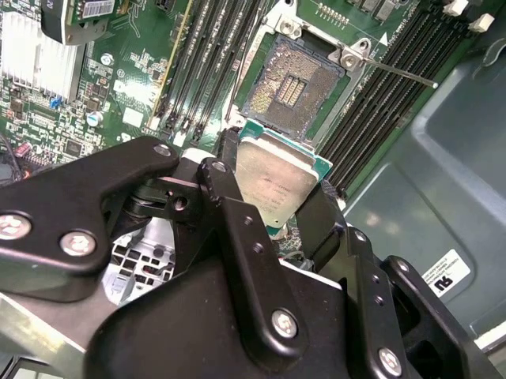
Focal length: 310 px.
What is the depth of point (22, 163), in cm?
24.6
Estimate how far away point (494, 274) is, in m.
0.138
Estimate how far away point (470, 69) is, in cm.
20.3
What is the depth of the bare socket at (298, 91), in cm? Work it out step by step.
Real span ≈ 4.7 cm
Opposite edges: (261, 74), (322, 103)
Apparent span = √((322 - 261)² + (103 - 74)²) = 68 px
Depth = focal length · real span / apparent span = 310 · 4.7 / 68 = 21.4 cm
